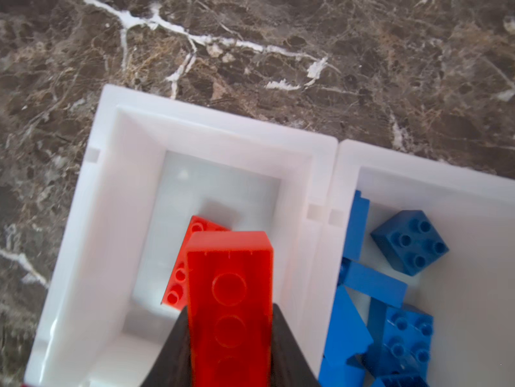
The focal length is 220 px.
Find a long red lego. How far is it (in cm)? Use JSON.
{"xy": [228, 258], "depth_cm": 7.6}
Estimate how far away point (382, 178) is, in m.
0.109
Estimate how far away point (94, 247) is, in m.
0.112
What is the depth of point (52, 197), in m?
0.190
